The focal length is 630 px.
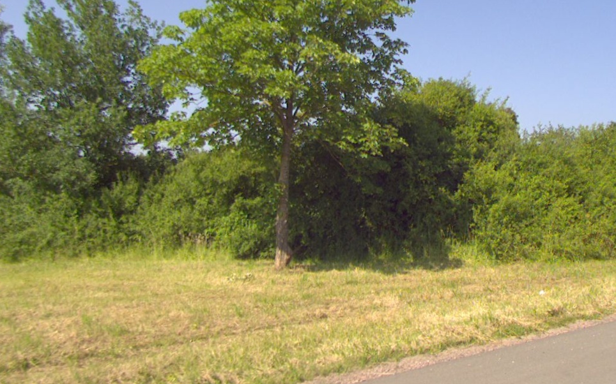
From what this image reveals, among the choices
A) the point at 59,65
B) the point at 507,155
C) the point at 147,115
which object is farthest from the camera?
the point at 147,115

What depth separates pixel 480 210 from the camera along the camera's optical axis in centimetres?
1665

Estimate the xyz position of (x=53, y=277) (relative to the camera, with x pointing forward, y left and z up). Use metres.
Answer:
(17.57, 6.88, -2.23)

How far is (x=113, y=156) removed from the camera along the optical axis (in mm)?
23203

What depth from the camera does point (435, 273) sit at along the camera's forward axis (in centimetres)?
1457

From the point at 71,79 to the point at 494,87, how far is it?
14.2 meters

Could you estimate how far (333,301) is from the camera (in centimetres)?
1046

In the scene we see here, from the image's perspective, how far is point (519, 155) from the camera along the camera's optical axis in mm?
18480

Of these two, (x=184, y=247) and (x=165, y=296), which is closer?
(x=165, y=296)

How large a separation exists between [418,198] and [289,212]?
3863mm

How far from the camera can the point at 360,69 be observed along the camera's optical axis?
1474cm

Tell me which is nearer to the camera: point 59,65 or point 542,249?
point 542,249

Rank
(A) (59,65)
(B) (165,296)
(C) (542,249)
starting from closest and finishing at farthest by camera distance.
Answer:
(B) (165,296), (C) (542,249), (A) (59,65)

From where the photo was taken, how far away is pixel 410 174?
18007 millimetres

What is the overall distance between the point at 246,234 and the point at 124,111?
28.7 ft

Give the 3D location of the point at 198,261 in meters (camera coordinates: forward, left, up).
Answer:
(19.95, 3.39, -2.08)

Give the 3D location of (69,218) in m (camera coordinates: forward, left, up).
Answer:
(22.26, 8.14, -0.87)

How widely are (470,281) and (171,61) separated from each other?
7.34 m

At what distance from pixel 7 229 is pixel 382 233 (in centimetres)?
1298

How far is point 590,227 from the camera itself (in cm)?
1673

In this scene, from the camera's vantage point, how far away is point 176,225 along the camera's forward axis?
69.5ft

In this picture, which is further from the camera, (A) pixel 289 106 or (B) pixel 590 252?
(A) pixel 289 106

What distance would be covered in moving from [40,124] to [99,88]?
390 cm
